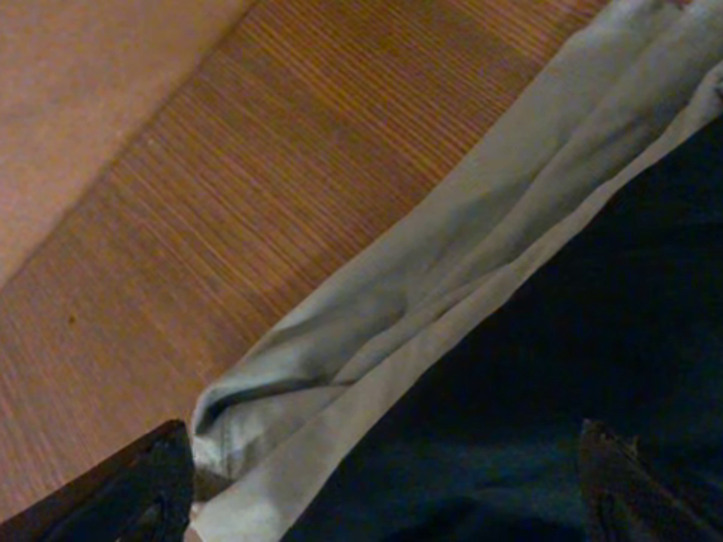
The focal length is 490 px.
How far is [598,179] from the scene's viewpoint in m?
0.18

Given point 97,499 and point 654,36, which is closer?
point 97,499

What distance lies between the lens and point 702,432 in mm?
141

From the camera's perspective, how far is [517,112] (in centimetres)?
20.4

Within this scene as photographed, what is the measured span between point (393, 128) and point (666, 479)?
193 mm

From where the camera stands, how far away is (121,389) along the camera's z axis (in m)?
0.24

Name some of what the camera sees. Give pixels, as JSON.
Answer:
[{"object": "shorts", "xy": [658, 301]}]

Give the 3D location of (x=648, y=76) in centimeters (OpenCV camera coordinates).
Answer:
(11.5, -7.8, 18.8)

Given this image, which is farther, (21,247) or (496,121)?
(21,247)

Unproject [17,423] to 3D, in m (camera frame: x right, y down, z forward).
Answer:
(-0.168, 0.075, 0.246)

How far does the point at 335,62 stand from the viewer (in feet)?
0.81

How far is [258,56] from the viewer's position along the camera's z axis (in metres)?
0.26

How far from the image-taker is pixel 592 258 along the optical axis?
6.67 inches

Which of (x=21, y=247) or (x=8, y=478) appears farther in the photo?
(x=21, y=247)

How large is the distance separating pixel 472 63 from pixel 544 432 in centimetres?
16.6

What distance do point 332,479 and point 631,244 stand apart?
0.438ft

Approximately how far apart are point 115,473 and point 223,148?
0.21 metres

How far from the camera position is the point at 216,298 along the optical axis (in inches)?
9.21
